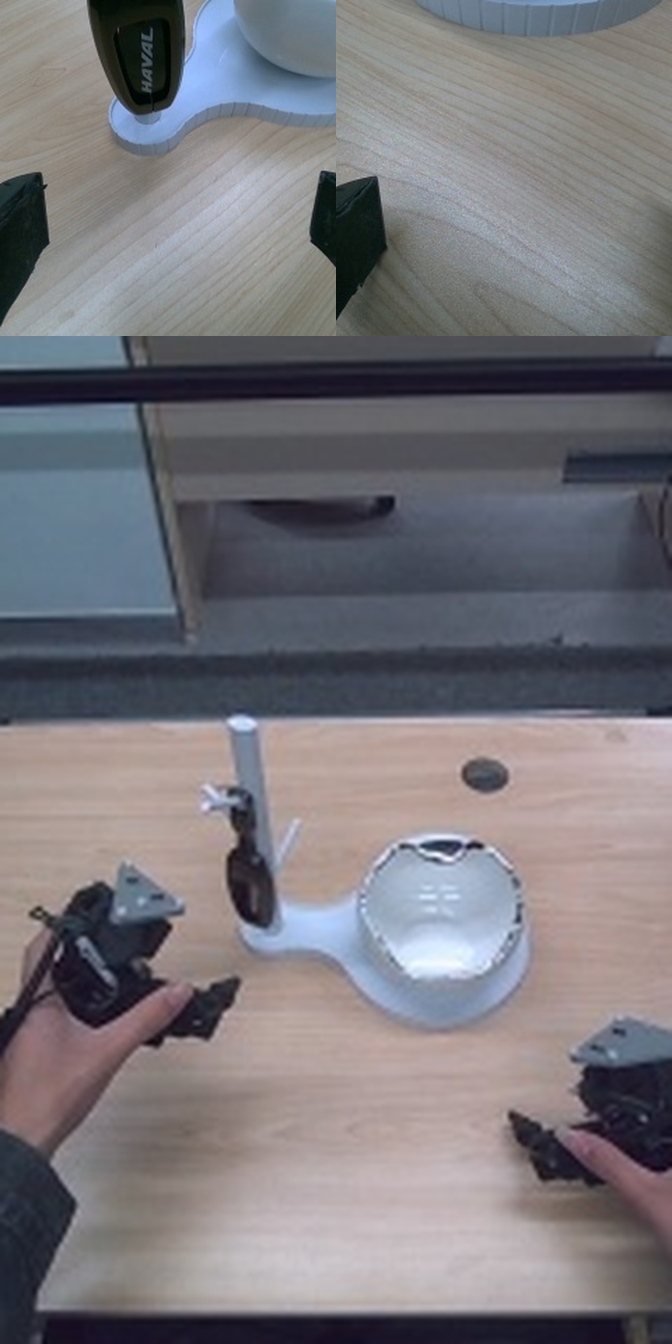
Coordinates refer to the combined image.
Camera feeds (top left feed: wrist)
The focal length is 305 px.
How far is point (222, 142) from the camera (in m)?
0.226
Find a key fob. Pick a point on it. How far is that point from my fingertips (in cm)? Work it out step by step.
Where the fingertips would meet: at (171, 188), depth ≈ 11.4 cm
Key fob: at (139, 52), depth ≈ 13.9 cm
Forward = object depth − fingertip depth = 13.9 − 11.4 = 2.5 cm
Right of the fingertips ≈ -1.3 cm
Down from the fingertips ≈ -6.1 cm
Total distance = √(forward² + right² + down²) = √(2.5² + (-1.3)² + (-6.1)²) = 6.7 cm
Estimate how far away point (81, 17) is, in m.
0.299
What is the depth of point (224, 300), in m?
0.177
